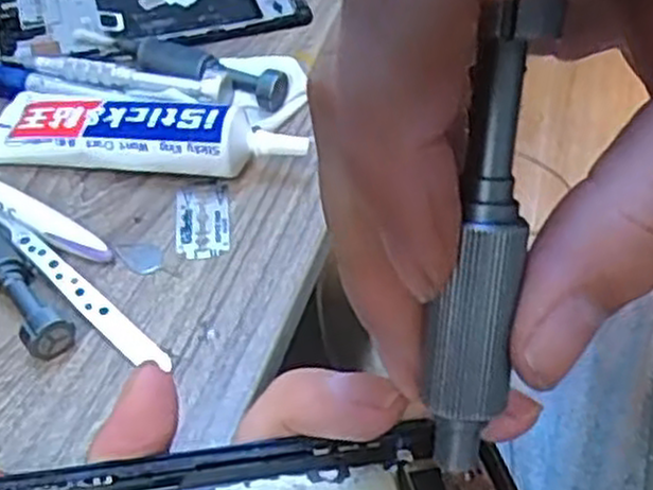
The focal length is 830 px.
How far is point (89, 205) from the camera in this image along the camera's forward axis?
1.131 ft

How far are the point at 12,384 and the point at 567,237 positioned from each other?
217 millimetres

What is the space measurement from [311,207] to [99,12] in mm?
171

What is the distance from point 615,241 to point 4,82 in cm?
33.0

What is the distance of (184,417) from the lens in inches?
11.06

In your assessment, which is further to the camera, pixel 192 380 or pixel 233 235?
pixel 233 235

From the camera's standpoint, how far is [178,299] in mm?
313

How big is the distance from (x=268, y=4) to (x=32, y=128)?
14.6 cm

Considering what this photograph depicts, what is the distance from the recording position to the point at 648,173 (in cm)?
13.7

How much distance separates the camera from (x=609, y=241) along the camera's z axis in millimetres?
136

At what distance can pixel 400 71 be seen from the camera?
115 mm

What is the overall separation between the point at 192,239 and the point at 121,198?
0.129 feet

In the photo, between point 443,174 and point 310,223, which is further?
point 310,223

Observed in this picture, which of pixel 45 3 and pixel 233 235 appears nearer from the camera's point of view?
pixel 233 235

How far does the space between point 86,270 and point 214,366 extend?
2.65 inches

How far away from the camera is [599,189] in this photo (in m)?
0.140

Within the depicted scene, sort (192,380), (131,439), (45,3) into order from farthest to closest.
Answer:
(45,3) → (192,380) → (131,439)

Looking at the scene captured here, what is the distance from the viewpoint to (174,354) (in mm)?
297

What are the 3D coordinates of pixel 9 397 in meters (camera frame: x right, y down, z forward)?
(-0.110, 0.053, 0.285)

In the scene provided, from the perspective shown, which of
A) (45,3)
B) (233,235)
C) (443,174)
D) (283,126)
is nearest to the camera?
(443,174)

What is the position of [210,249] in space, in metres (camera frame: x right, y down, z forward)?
(-0.046, 0.002, 0.329)

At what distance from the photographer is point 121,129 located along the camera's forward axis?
346 mm

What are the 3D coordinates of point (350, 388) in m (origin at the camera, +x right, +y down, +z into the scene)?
(0.005, 0.031, 0.180)
